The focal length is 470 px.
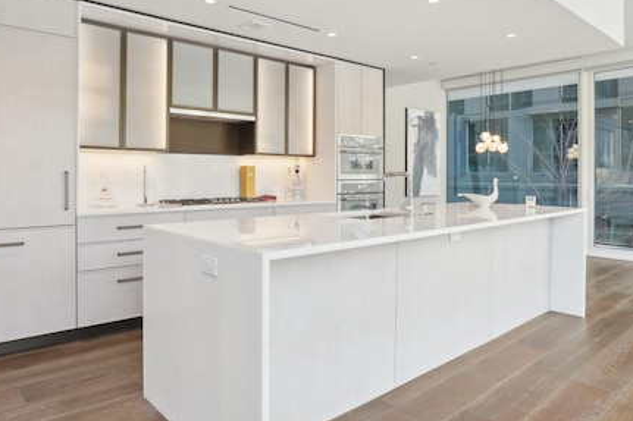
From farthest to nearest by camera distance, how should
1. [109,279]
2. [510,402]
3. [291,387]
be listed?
[109,279], [510,402], [291,387]

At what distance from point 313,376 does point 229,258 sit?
0.80m

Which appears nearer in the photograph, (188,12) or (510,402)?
(510,402)

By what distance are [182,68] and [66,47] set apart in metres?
1.12

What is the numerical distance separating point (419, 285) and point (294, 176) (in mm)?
3062

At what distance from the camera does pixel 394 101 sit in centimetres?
747

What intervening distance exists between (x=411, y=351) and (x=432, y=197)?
5528mm

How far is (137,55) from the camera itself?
3.87m

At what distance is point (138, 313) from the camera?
12.1 feet

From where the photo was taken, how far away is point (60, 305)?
3276 mm

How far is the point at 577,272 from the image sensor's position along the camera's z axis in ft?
13.4

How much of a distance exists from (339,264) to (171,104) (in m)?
2.62

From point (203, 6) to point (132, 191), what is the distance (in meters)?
1.80

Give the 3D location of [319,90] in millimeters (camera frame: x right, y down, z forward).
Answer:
(25, -1405, 5417)

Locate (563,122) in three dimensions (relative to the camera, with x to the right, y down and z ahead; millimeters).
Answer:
(3520, -1278, 6929)

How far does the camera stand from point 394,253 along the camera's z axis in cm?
258

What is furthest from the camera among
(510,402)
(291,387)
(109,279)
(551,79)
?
(551,79)

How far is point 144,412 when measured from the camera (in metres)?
2.35

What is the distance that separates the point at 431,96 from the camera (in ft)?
26.1

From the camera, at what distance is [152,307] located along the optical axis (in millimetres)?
2377

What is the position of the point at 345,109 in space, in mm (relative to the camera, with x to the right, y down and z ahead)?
(329, -1174, 5401)

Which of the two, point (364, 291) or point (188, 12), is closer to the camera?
point (364, 291)

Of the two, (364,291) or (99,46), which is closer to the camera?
(364,291)
